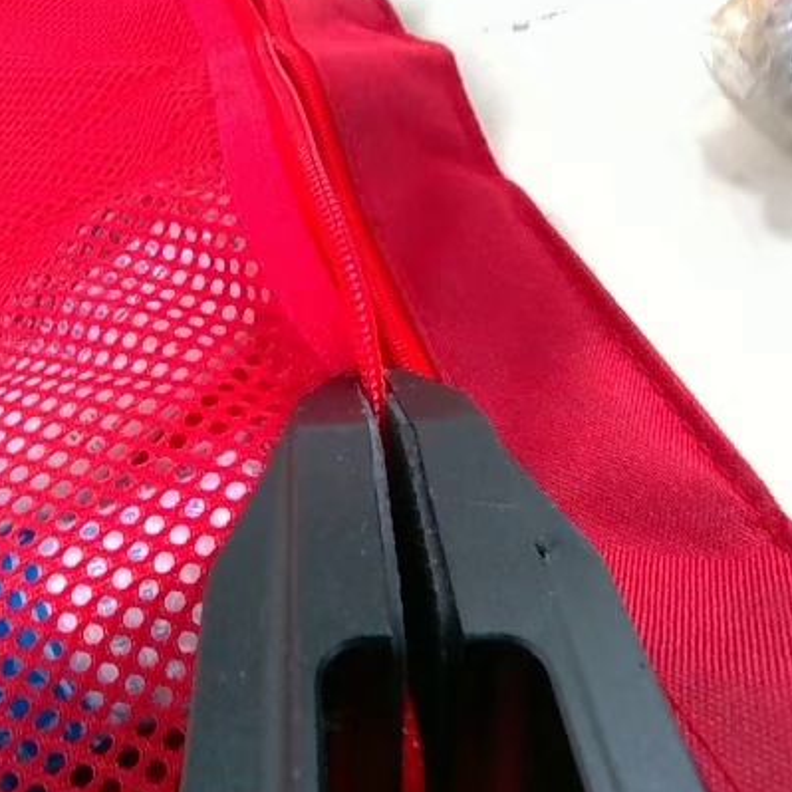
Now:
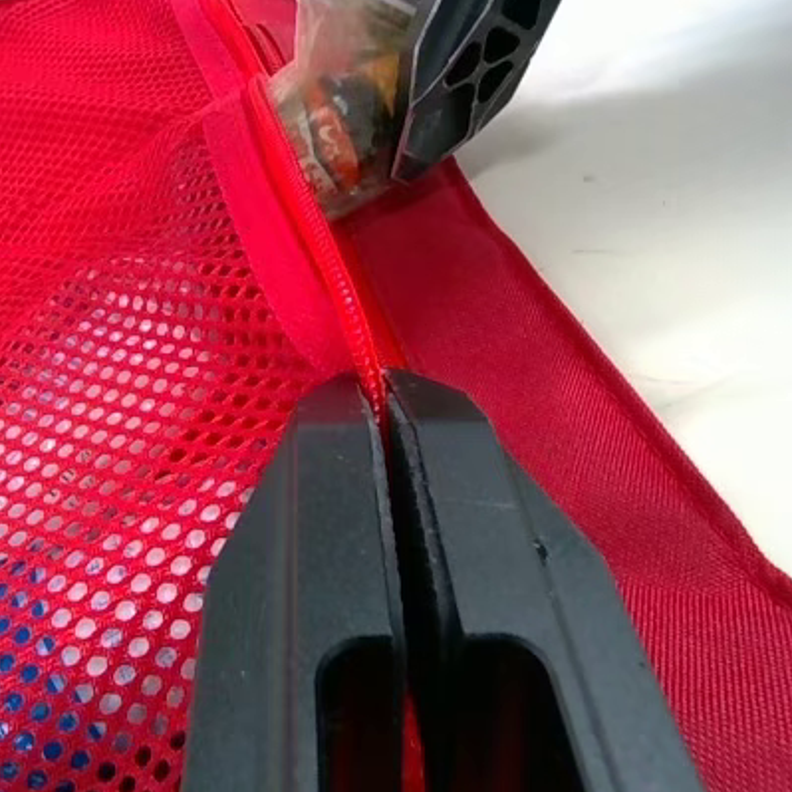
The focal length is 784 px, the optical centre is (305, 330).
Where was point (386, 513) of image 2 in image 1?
on the gripper
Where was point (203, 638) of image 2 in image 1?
on the gripper
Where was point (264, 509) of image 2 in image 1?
on the gripper
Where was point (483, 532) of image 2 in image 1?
on the gripper
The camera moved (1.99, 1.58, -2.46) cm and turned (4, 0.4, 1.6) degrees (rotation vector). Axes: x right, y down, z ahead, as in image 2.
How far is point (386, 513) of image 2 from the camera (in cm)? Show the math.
In image 1: it moves with the camera, so can't triangulate
Estimated depth ~ 6.6 cm
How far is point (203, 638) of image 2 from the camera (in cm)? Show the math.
In image 1: it moves with the camera, so can't triangulate
Estimated depth ~ 6.0 cm
